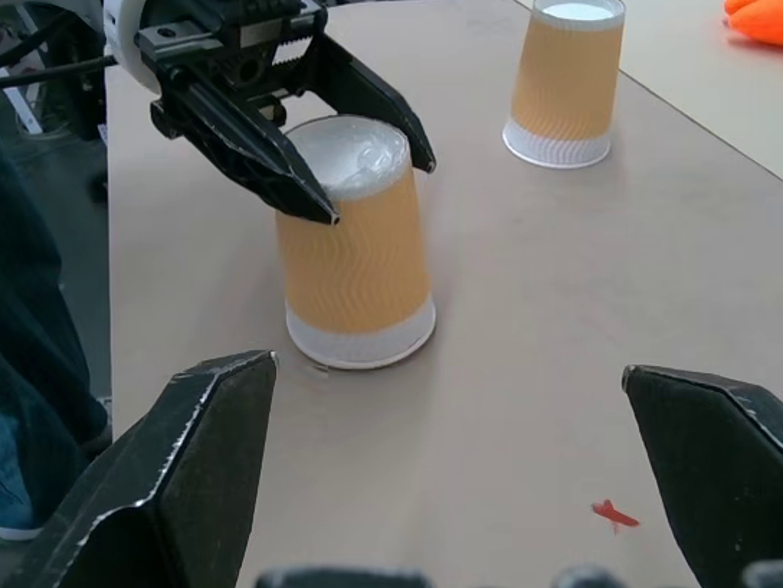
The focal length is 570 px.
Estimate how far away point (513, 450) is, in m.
0.234
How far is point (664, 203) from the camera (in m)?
0.350
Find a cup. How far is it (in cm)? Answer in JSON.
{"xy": [559, 123], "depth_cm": 35.5}
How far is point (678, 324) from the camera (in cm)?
27.8
